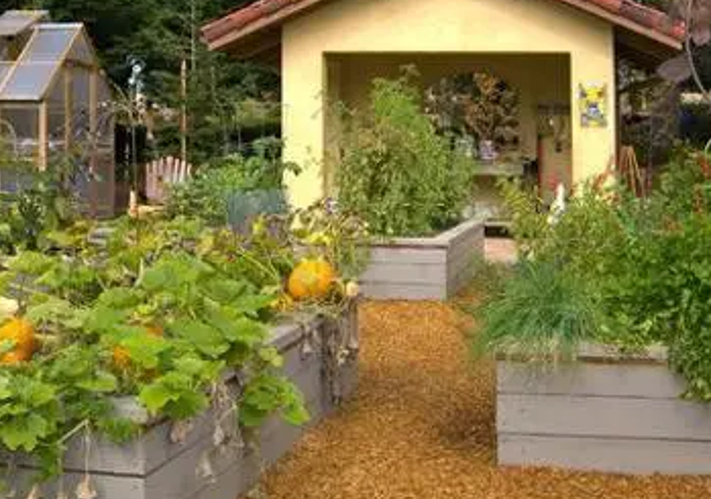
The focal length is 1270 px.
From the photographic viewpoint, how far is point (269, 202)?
1041 cm

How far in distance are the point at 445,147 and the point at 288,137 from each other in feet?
8.94

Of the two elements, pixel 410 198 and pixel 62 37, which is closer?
pixel 410 198

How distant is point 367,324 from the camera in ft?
25.9

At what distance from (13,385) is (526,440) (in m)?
2.01

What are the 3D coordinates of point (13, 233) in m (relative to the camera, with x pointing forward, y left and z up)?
(7.62, 2.05, 0.10)

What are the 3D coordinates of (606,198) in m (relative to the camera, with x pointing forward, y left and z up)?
(6.00, -1.18, 0.24)

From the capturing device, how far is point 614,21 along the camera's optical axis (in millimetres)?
12286

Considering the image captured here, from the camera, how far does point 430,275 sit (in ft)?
29.1

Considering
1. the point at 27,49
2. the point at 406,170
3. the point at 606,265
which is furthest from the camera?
the point at 27,49

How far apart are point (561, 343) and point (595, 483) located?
0.52 m

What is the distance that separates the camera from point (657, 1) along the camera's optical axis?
18073 mm

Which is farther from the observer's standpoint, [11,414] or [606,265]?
[606,265]

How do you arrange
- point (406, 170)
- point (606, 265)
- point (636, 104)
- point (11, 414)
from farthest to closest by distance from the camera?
point (636, 104) > point (406, 170) > point (606, 265) > point (11, 414)

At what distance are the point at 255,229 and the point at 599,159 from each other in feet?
25.8

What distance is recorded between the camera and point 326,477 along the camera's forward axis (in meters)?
4.64

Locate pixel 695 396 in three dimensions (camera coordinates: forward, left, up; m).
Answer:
(4.50, -1.20, -0.52)

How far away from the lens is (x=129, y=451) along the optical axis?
3583mm

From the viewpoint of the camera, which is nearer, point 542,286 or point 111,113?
point 542,286

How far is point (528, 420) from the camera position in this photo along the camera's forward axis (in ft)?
15.4

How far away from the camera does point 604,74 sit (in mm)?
12707

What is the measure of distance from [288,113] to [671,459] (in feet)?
29.8

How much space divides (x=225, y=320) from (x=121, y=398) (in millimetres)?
521
